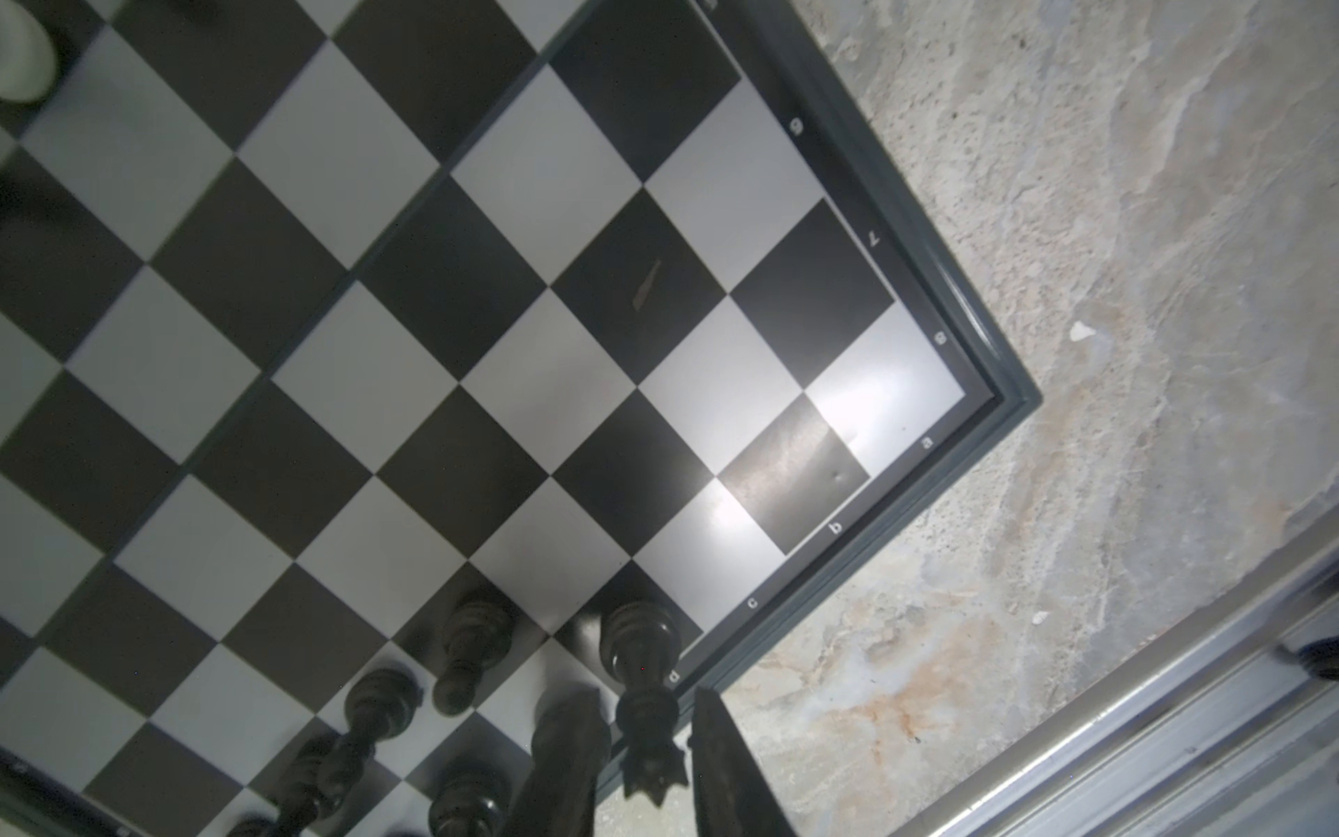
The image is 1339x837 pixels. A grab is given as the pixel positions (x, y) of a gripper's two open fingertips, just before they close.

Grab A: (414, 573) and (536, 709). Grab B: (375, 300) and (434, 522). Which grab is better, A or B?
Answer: A

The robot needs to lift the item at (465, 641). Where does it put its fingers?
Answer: [[460, 550], [485, 732]]

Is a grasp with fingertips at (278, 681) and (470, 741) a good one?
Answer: Yes

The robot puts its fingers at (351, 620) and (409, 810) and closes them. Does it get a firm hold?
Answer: Yes

